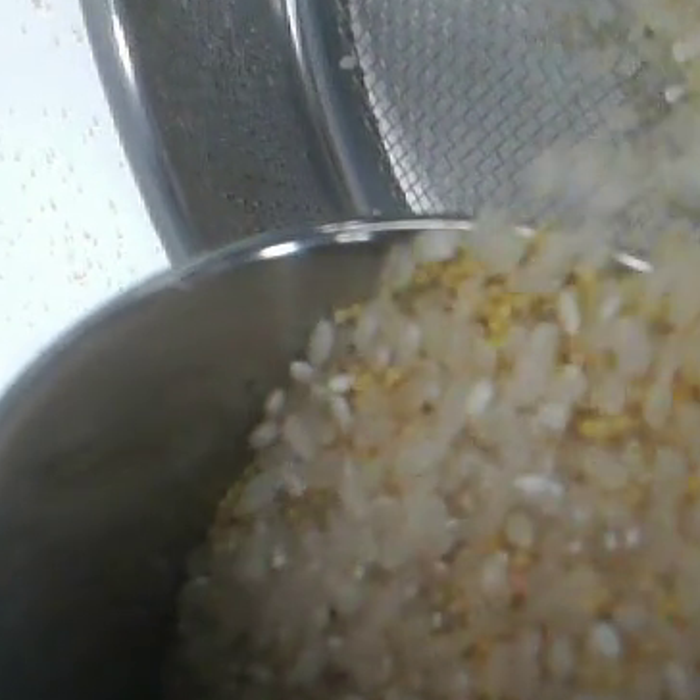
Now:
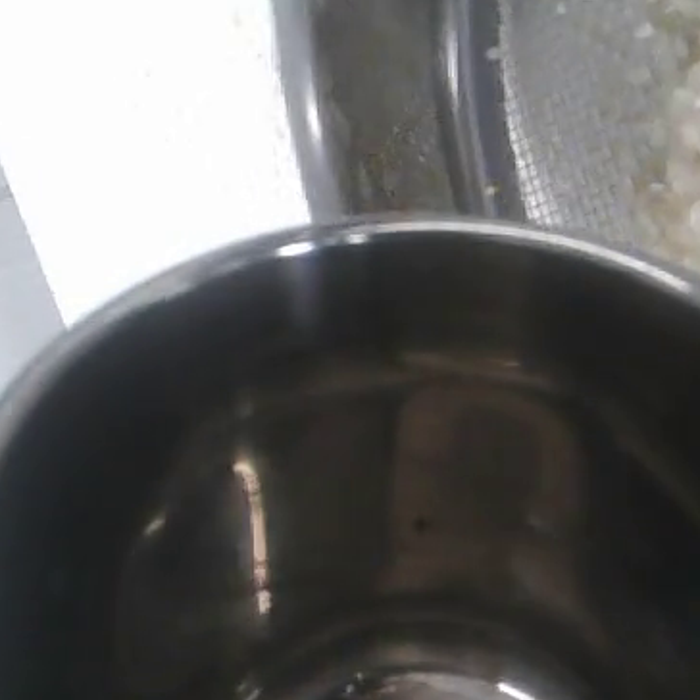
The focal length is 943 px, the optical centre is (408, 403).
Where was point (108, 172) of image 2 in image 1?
[33, 315]
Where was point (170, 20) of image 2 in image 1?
[55, 138]
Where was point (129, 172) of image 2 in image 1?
[51, 309]
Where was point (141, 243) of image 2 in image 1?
hidden
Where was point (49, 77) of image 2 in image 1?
out of view
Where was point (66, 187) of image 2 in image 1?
out of view
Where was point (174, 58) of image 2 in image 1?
[66, 177]
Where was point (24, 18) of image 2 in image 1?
out of view
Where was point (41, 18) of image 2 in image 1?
out of view
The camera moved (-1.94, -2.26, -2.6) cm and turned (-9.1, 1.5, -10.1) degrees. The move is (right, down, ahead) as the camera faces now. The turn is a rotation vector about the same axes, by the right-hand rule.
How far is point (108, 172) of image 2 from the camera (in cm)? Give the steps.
Match in image 1: (33, 315)
Lens distortion: small
Without the rotation = (33, 315) rotated by (9.1, -1.5, 10.1) degrees = (27, 89)
Disparity in y = 89 − 172 = -83 px
Pixels from centre = 89 − 403 = -314 px
Depth = (focal length × move down − pixels from centre × move ahead) / disparity = (943 × (-2.26) − (-314) × (-2.6)) / (-83) = (-2131.18 − 816.4) / (-83) = -2947.58 / (-83) = 35.5 cm
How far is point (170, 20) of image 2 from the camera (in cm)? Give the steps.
Match in image 1: (55, 138)
Lens distortion: small
Without the rotation = (55, 138) rotated by (9.1, -1.5, 10.1) degrees = (72, -102)
Disparity in y = -102 − 20 = -122 px
Pixels from centre = -102 − 403 = -505 px
Depth = (focal length × move down − pixels from centre × move ahead) / disparity = (943 × (-2.26) − (-505) × (-2.6)) / (-122) = (-2131.18 − 1313) / (-122) = -3444.18 / (-122) = 28.2 cm
